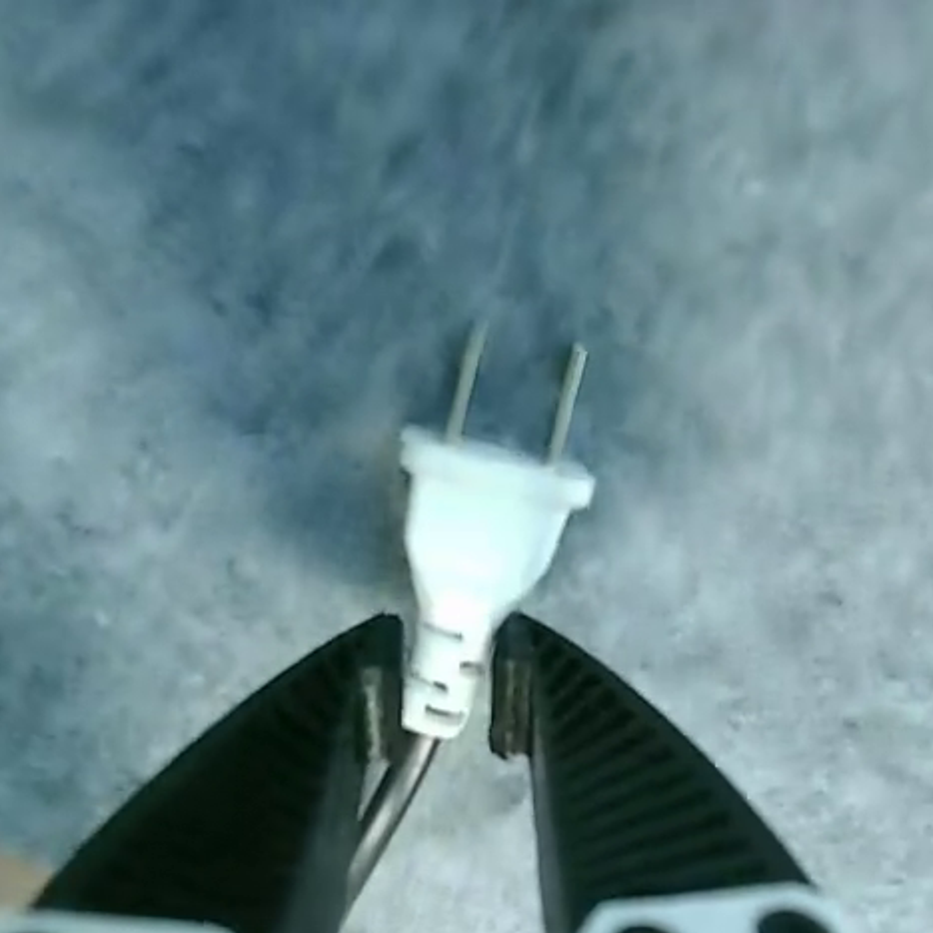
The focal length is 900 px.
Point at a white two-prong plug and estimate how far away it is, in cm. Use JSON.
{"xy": [490, 524], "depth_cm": 12.0}
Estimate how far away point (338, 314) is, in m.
0.13
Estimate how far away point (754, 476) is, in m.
0.14
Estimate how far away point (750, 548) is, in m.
0.14
